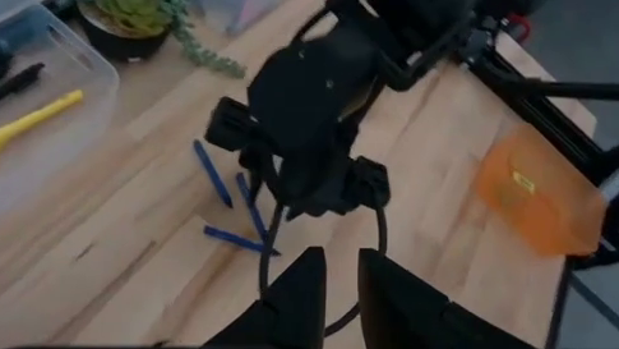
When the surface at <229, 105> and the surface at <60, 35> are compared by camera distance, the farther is the surface at <60, 35>.
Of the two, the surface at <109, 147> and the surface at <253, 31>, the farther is the surface at <253, 31>.
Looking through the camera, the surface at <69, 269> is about 0.367 meters away.
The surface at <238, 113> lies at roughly 0.368 meters from the camera.
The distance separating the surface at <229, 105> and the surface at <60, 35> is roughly 0.234 meters.
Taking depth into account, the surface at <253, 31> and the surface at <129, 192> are 0.289 meters apart.
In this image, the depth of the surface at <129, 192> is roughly 0.418 meters.
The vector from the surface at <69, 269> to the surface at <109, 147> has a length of 0.129 meters.
